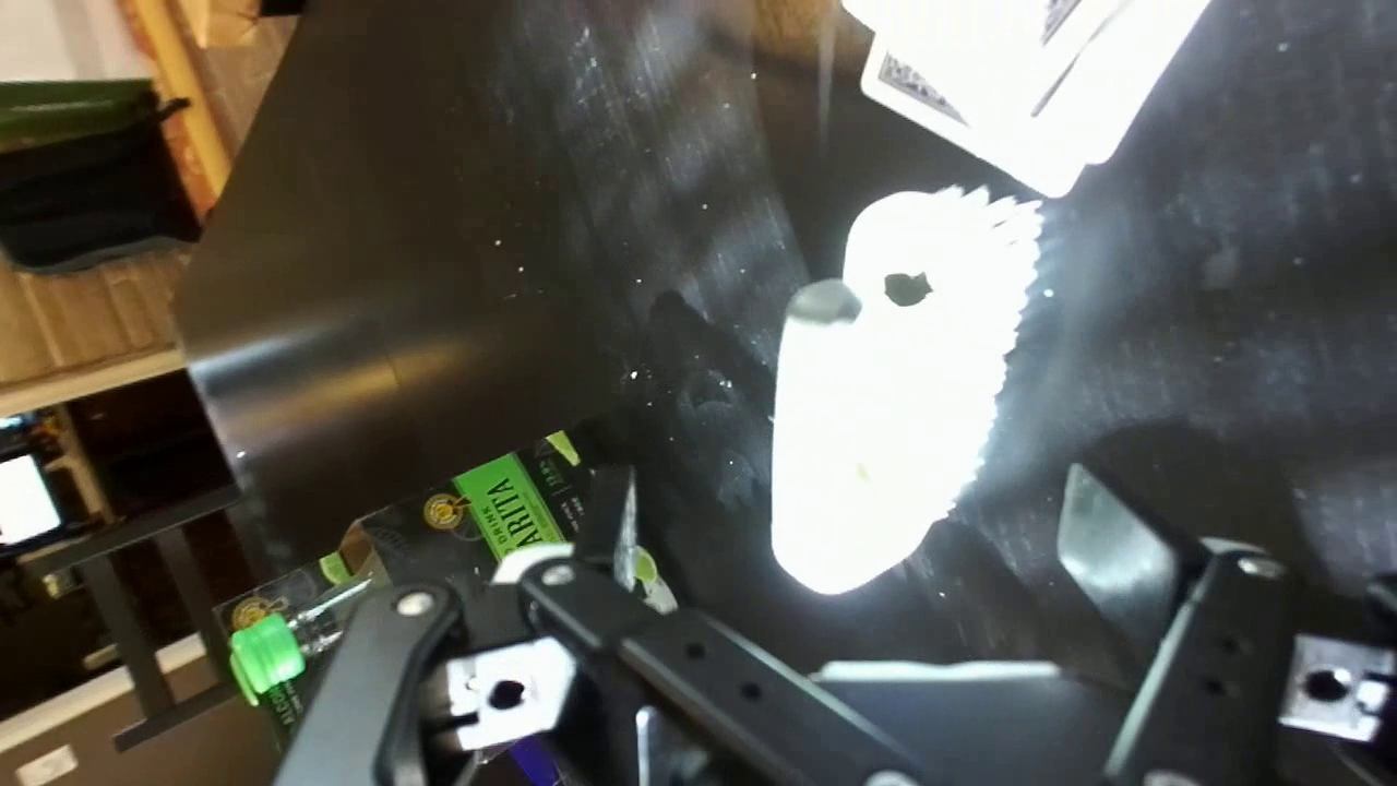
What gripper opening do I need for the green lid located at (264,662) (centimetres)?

About 2.9 centimeters.

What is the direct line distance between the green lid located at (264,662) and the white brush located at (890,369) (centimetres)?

About 25.8 centimeters.

